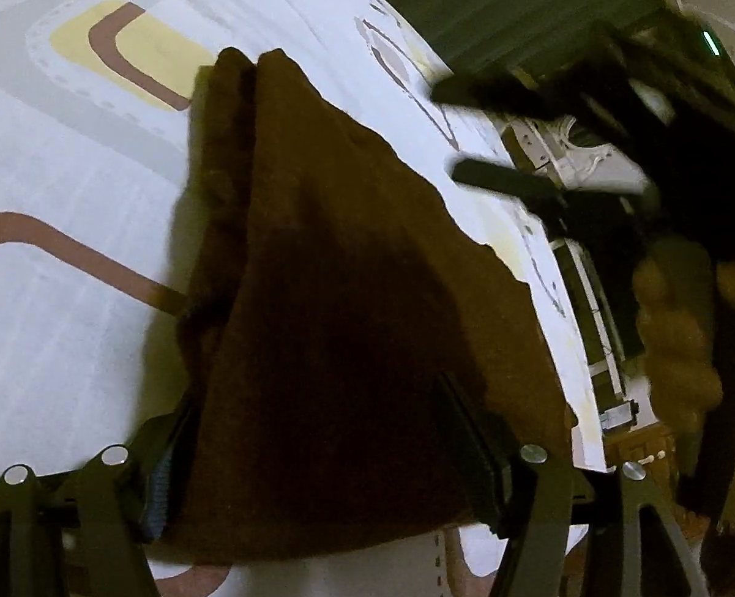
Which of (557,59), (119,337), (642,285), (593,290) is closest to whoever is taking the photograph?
(119,337)

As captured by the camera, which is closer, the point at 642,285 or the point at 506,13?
the point at 642,285

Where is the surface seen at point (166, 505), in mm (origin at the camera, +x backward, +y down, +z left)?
(-64, 46, 42)

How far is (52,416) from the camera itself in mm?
64

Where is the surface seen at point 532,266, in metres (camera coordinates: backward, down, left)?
(-0.694, -0.060, -0.330)

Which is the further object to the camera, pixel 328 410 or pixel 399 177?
pixel 399 177

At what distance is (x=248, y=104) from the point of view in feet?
0.518

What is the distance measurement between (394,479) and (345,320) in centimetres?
6.2

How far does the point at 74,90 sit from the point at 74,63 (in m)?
0.018

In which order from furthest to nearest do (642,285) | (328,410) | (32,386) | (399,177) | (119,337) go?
(399,177) > (642,285) > (328,410) > (119,337) > (32,386)

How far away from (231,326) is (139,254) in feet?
0.131

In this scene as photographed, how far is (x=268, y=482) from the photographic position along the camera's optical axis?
0.091m

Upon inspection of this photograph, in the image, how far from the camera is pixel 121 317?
90 millimetres

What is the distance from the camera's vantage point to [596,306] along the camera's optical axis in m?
1.754

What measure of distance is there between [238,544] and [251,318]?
0.065 metres

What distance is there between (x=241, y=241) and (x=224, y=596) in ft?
0.376

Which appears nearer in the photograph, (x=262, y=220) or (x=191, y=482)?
(x=191, y=482)

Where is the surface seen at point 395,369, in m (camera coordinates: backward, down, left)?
(-0.147, 0.028, -0.011)

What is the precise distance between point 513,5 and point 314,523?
329.5cm

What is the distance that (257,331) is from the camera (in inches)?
4.19

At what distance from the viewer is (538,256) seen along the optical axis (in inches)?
32.02

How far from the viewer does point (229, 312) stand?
0.109 meters

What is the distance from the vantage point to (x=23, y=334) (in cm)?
6.4
